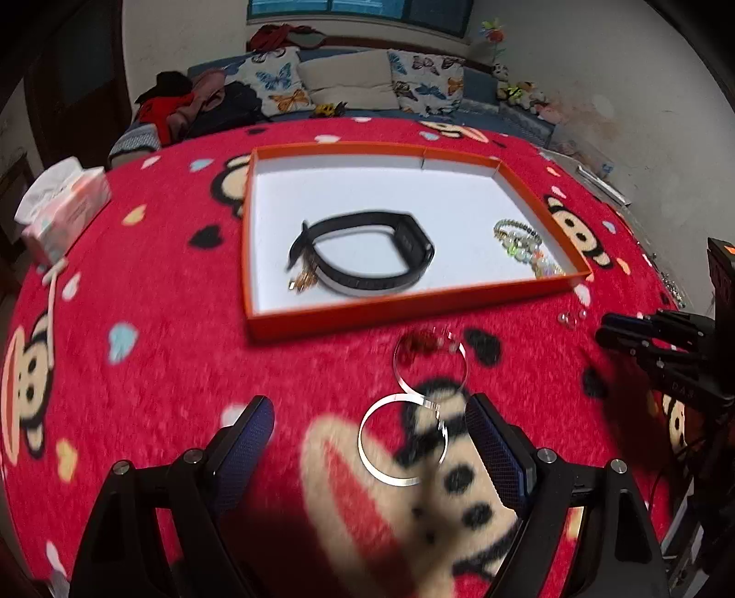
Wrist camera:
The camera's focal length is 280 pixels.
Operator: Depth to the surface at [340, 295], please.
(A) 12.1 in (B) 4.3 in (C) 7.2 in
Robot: C
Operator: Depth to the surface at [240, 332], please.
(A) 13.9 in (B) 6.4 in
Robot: B
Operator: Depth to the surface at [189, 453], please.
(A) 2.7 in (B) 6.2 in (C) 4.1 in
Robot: A
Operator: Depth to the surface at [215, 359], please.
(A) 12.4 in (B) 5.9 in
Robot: B
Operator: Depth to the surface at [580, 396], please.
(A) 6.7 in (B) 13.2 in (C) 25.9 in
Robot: A
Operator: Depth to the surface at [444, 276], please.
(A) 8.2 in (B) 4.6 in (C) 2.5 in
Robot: A
